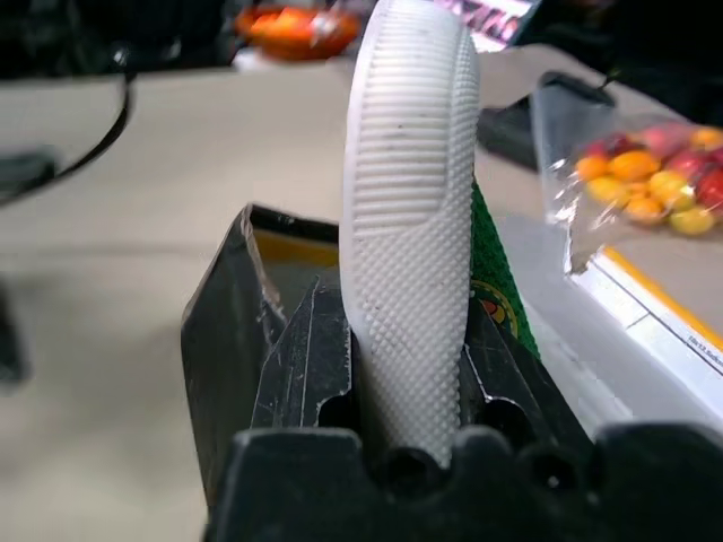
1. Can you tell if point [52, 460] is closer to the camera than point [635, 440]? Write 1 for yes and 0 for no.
0
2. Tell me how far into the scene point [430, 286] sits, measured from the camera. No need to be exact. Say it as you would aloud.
seven centimetres
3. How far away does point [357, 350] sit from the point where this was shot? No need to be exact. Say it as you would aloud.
seven centimetres
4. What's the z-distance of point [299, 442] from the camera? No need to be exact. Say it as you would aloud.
six centimetres
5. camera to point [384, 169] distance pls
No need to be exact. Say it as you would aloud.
seven centimetres
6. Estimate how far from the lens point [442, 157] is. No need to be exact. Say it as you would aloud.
seven centimetres
